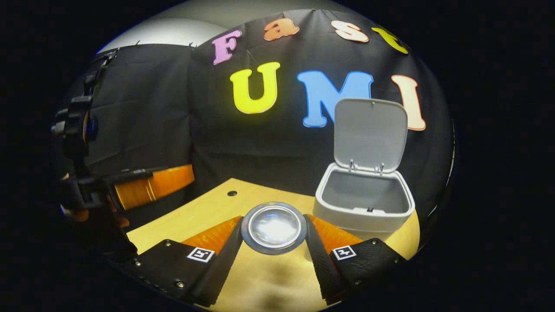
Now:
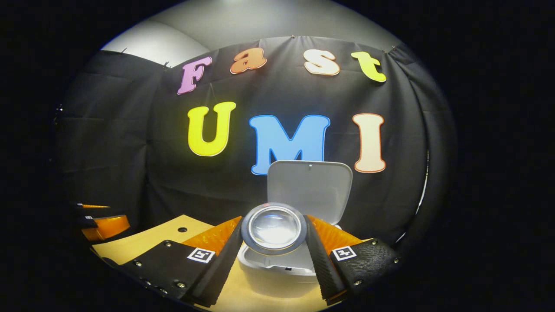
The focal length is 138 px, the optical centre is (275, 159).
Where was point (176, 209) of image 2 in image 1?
[225, 173]
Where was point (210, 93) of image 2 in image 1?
[249, 58]
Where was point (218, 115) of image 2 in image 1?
[263, 74]
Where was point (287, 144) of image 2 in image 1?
[337, 96]
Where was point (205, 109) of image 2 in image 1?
[248, 71]
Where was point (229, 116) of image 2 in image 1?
[274, 74]
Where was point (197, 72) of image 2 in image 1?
[230, 43]
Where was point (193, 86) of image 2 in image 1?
[229, 55]
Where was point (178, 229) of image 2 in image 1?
[228, 194]
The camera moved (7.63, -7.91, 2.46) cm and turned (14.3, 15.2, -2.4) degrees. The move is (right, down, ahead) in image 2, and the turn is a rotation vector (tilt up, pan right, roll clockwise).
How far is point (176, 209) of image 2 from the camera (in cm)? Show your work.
Match in image 1: (225, 173)
Lens distortion: too large to triangulate
Estimated depth ≈ 70.3 cm
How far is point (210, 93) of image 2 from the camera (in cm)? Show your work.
Match in image 1: (249, 58)
Lens distortion: too large to triangulate
Estimated depth ≈ 60.8 cm
